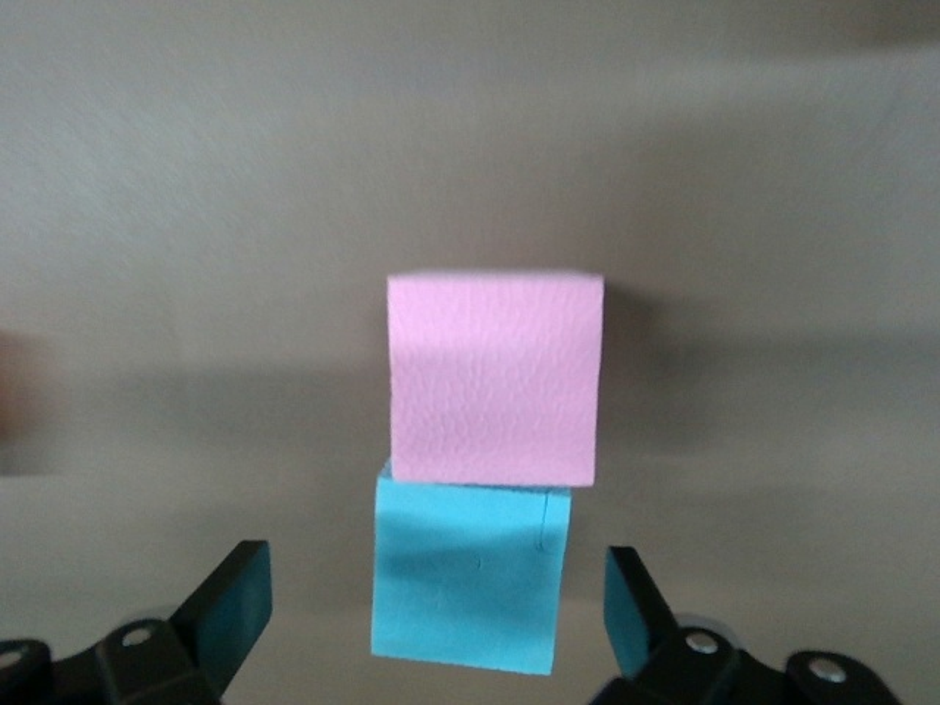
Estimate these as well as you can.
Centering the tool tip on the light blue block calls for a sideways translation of 0.008m to the right.
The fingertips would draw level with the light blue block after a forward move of 0.005m.
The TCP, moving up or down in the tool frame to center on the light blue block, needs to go 0.004m up.
